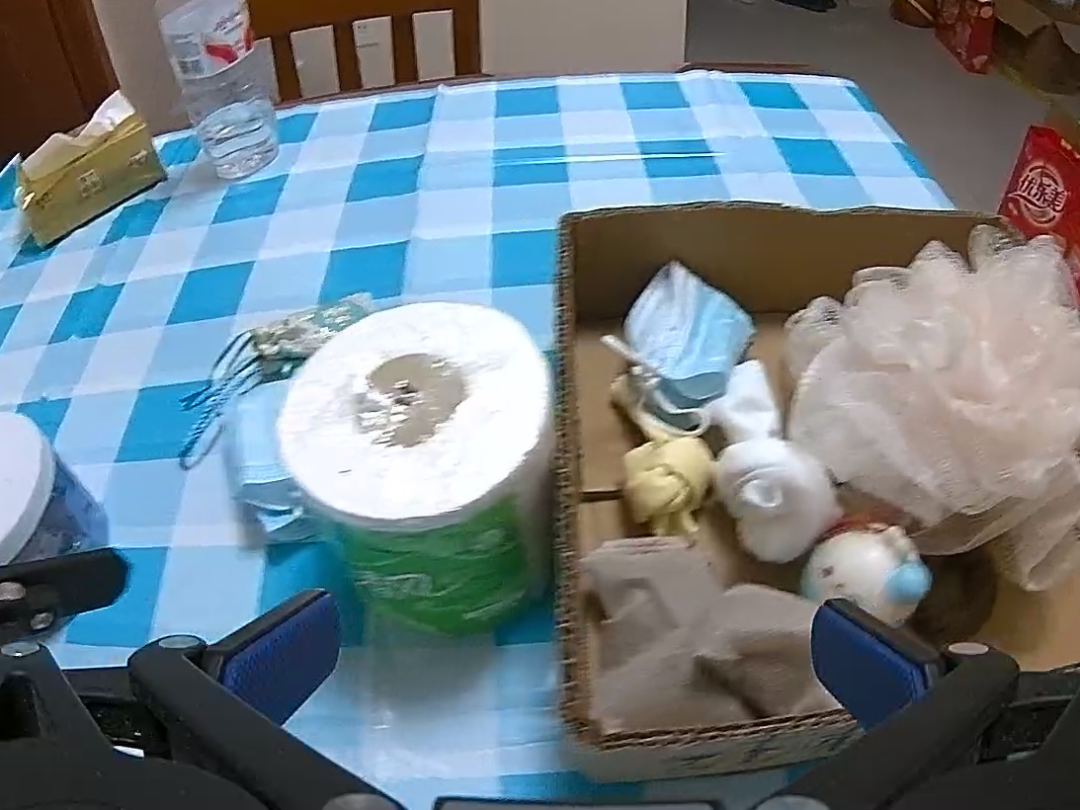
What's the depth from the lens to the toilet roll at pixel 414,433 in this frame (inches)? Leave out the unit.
9.6
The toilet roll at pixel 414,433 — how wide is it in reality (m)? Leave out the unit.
0.091
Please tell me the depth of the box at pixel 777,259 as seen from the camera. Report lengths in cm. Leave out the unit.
37.6
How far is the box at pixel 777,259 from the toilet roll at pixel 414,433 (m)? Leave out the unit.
0.227
